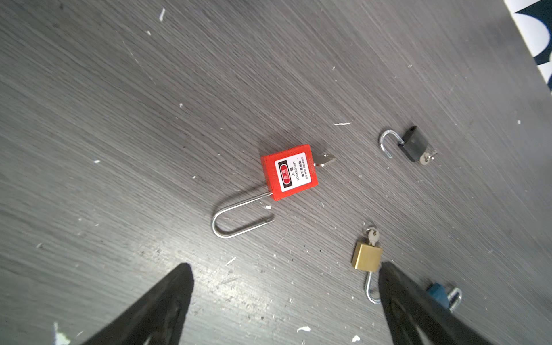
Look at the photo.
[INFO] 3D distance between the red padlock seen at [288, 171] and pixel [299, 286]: 12.1 cm
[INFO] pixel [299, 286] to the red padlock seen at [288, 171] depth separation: 3.0 cm
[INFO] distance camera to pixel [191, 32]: 16.3 cm
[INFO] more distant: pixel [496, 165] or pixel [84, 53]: Pixel [496, 165]
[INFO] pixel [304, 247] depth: 20.7 cm
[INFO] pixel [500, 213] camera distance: 32.5 cm
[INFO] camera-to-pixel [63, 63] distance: 13.8 cm
